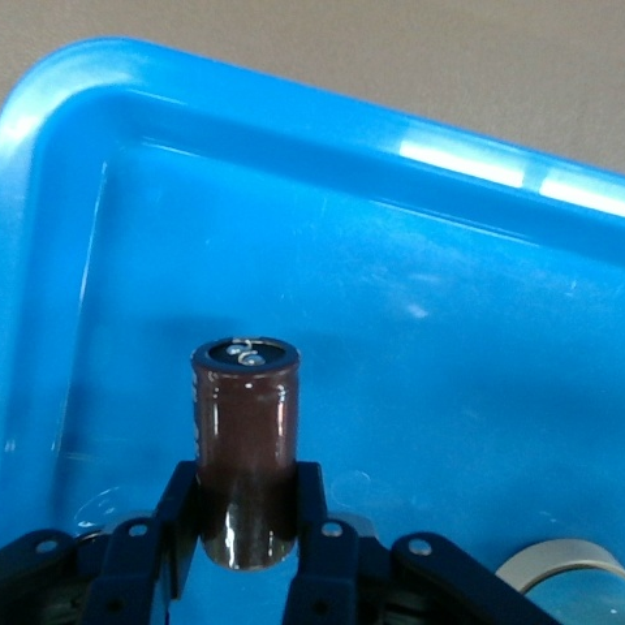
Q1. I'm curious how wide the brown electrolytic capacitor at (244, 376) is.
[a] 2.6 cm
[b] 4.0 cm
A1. [a]

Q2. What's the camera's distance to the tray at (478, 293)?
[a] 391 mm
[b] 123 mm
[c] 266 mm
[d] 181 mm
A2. [d]

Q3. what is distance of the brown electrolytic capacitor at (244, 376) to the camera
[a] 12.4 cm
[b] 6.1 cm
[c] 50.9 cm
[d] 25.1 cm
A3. [a]

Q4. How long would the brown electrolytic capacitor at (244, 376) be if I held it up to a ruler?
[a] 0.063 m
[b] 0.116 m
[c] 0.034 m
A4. [a]

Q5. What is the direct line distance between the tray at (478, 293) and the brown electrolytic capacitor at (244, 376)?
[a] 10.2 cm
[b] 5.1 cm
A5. [a]

